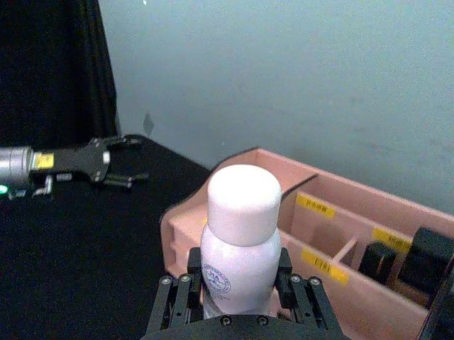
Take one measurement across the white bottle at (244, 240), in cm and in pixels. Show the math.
Real size ≈ 3.7 cm
Edges: (201, 240), (279, 241)
Apparent size = √((279 − 201)² + (241 − 240)²) = 78 px
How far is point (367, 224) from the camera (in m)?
0.290
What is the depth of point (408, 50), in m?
0.332
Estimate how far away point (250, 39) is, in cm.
49.7
